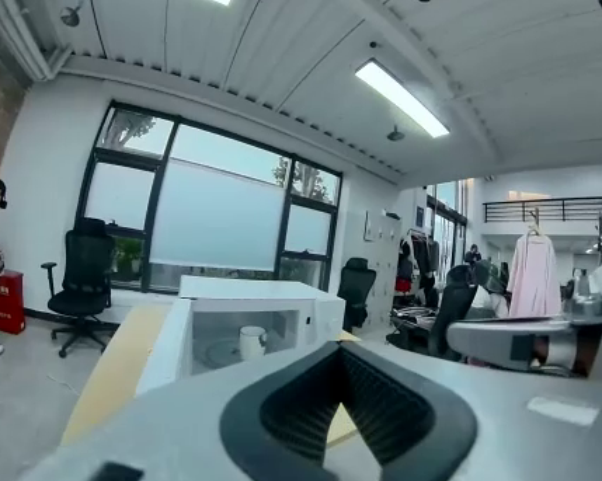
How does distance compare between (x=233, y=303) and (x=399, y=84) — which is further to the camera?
(x=399, y=84)

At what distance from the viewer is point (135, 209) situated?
2.234 m

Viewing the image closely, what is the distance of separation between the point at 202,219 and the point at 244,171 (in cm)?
85.2

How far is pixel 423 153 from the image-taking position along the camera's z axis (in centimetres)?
280.4

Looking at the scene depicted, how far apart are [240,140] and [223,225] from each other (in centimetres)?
118.7

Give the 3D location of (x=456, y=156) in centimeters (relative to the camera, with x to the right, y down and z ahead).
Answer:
(233.2, -131.1, 258.2)

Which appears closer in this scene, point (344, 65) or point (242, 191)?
point (344, 65)

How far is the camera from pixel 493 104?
142.1 centimetres

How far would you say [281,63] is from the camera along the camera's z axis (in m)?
1.746

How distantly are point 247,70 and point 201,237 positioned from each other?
1988 mm

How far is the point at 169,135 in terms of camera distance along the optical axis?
235.0cm

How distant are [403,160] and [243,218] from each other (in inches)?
106.97

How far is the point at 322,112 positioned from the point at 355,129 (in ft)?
1.771

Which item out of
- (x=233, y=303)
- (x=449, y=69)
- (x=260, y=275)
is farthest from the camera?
(x=260, y=275)

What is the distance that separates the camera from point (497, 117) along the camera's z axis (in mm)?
1545

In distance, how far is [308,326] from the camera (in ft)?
1.944

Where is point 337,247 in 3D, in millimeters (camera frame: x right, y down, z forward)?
(578, 112, 3324)

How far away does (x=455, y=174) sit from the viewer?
2.722 meters

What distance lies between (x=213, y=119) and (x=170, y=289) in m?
2.192

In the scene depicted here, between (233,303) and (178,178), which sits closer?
(233,303)

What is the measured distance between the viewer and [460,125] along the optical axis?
1925 mm

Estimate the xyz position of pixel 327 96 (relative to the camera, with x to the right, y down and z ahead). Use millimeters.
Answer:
(263, -1638, 2113)

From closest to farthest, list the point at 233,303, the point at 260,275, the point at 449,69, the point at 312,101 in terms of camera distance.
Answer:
the point at 233,303 → the point at 449,69 → the point at 312,101 → the point at 260,275
